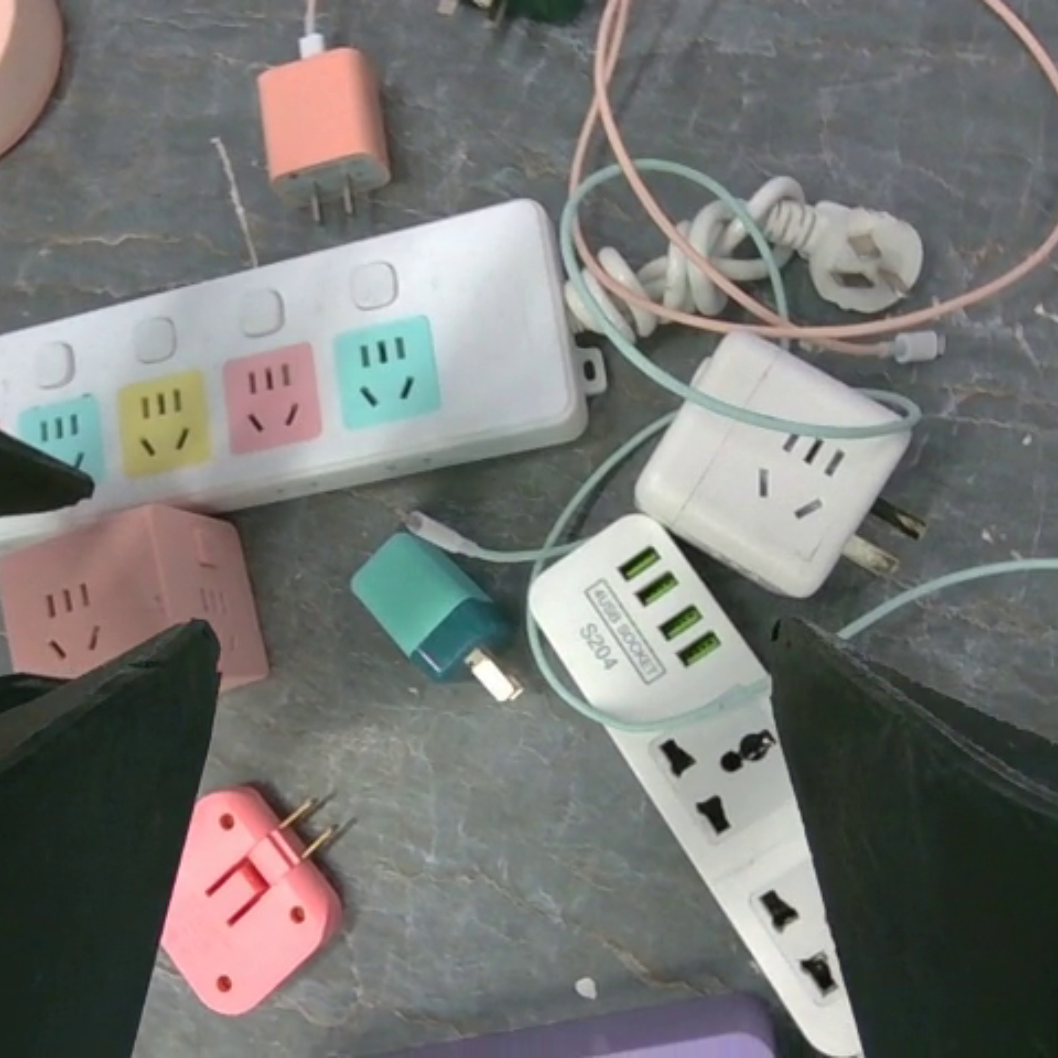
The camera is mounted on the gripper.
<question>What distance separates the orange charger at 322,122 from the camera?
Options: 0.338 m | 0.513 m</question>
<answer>0.338 m</answer>
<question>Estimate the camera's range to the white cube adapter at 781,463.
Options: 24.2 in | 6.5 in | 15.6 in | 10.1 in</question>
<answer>10.1 in</answer>
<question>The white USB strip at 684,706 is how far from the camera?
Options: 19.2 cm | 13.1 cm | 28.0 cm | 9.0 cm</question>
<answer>28.0 cm</answer>
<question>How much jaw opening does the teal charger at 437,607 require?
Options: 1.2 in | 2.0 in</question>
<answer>1.2 in</answer>
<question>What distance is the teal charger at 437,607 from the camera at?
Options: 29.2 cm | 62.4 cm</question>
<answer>29.2 cm</answer>
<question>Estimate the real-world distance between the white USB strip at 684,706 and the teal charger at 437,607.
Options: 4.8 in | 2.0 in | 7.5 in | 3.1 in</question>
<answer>3.1 in</answer>
